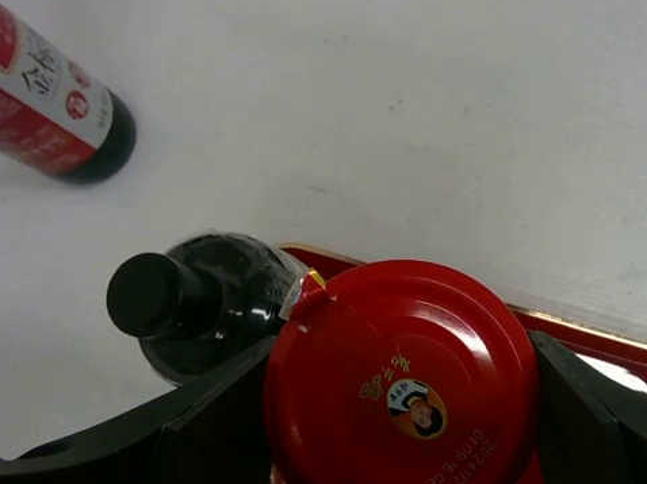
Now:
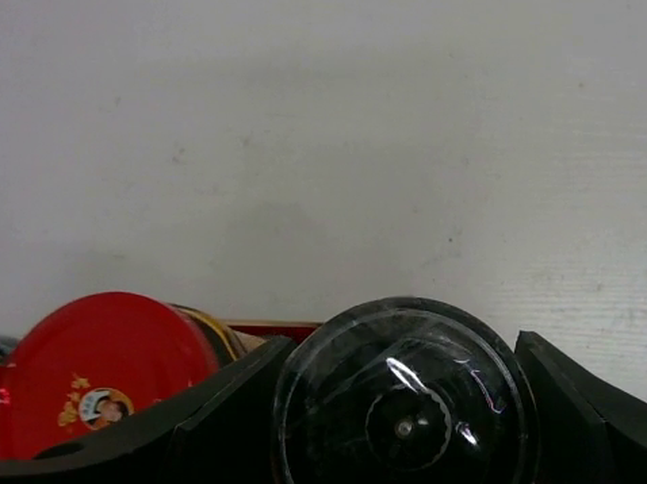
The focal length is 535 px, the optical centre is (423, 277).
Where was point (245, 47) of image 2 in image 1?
[482, 17]
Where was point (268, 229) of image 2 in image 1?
[472, 200]
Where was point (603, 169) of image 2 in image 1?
out of view
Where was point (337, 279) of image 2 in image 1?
[532, 266]
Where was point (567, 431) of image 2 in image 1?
on the gripper
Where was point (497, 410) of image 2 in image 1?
moved
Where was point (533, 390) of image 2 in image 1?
on the gripper
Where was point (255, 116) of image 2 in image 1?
[479, 87]
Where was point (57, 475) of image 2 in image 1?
on the gripper
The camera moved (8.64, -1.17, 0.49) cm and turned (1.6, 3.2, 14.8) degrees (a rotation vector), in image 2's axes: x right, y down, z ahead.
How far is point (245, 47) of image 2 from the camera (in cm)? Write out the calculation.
Match in image 1: (482, 17)
Lens distortion: small
Without the rotation = (482, 17) rotated by (-1.6, -3.2, -14.8) degrees = (386, 33)
Parallax in x = 386 − 245 = 141 px
Pixels from centre = 386 − 423 = -37 px
Depth = (focal length × move right − pixels from centre × move ahead) ÷ parallax = (535 × 8.64 − (-37) × 0.49) ÷ 141 = (4622.4 − (-18.13)) ÷ 141 = 4640.53 ÷ 141 = 32.9 cm
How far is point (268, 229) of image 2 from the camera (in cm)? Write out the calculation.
Match in image 1: (472, 200)
Lens distortion: small
Without the rotation = (472, 200) rotated by (-1.6, -3.2, -14.8) degrees = (423, 209)
Parallax in x = 423 − 268 = 155 px
Pixels from centre = 423 − 423 = 0 px
Depth = (focal length × move right − pixels from centre × move ahead) ÷ parallax = (535 × 8.64 − 0 × 0.49) ÷ 155 = (4622.4 − 0) ÷ 155 = 4622.4 ÷ 155 = 29.8 cm
